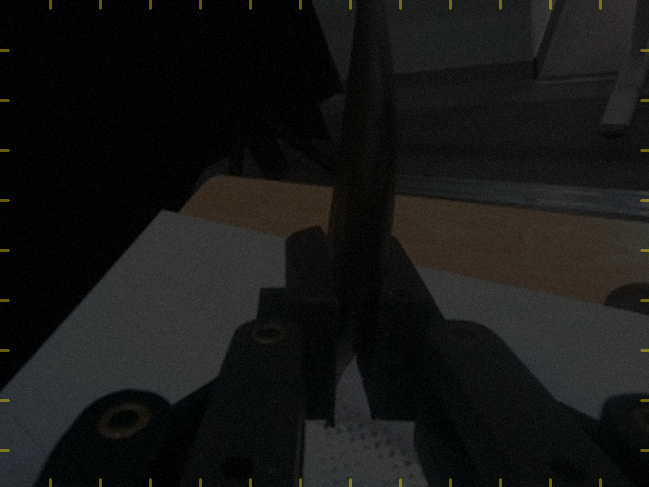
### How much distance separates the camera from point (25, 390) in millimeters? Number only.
464

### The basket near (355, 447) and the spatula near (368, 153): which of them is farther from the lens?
basket

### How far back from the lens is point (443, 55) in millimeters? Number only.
1620

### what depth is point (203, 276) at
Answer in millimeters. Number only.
483

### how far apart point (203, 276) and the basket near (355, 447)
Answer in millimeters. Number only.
259

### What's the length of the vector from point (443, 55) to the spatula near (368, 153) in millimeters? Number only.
1733

